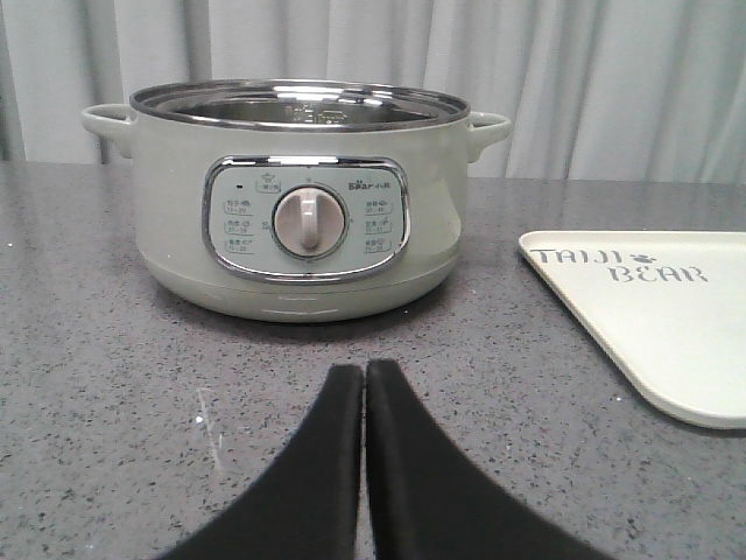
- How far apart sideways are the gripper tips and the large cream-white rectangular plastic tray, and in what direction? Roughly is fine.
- 23cm right
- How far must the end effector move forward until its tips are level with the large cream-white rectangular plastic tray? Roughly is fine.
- 29cm
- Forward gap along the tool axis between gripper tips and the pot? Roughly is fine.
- 20cm
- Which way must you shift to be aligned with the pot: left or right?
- left
